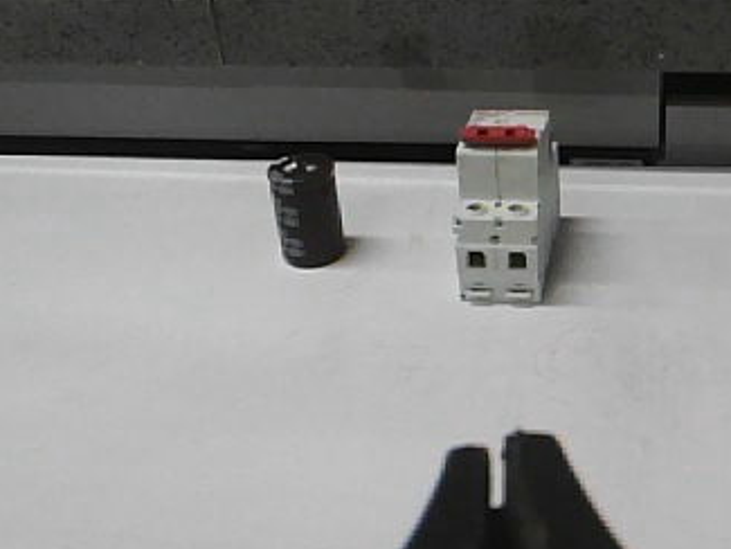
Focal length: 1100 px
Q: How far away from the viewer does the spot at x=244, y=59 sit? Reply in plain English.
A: 57.8 cm or so.
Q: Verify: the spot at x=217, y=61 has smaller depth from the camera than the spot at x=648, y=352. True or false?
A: false
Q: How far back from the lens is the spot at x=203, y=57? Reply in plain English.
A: The depth is 58.5 cm.
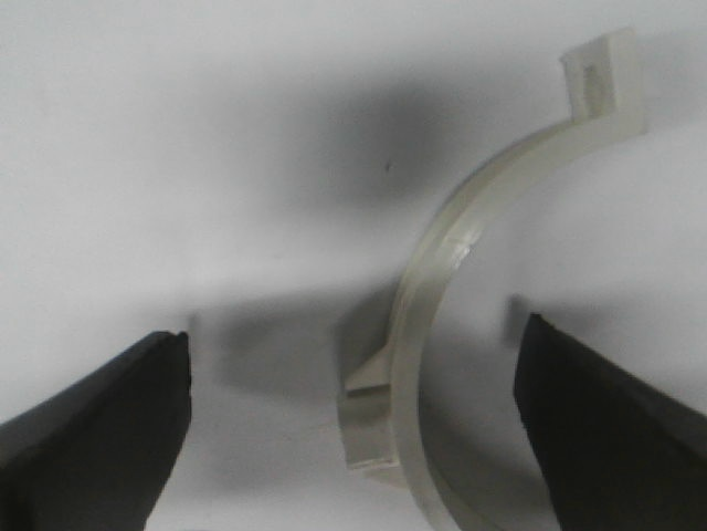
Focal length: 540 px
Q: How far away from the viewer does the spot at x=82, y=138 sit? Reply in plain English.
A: 12.7 cm or so.
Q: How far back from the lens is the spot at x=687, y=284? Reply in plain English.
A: The depth is 13.5 cm.
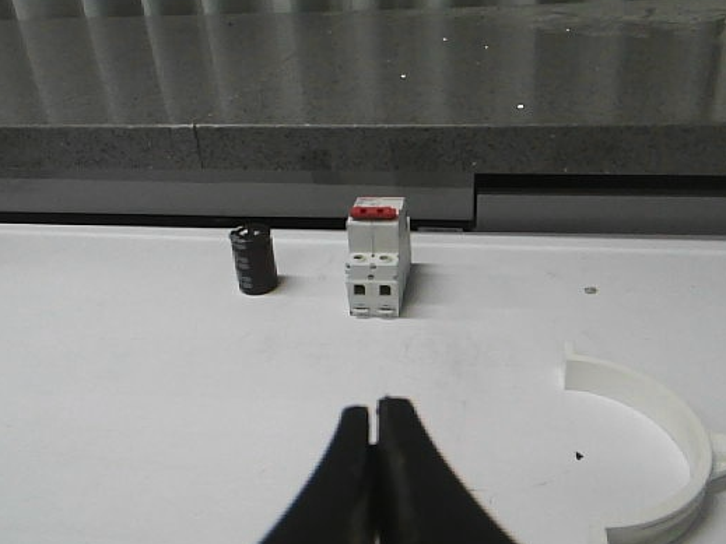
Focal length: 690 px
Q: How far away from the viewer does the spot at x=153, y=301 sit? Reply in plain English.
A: 51.3 cm or so.
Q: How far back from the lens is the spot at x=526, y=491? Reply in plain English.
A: The depth is 33.2 cm.
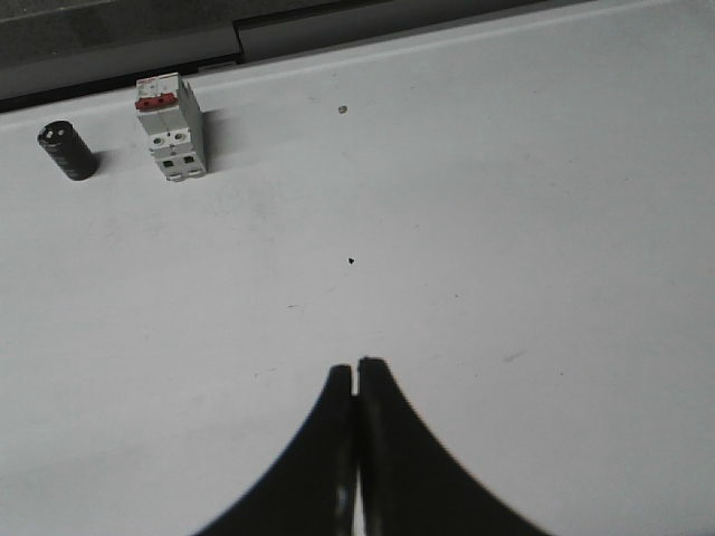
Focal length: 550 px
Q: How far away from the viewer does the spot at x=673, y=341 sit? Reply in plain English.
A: 36.6 cm or so.
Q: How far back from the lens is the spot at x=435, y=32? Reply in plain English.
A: The depth is 56.1 cm.
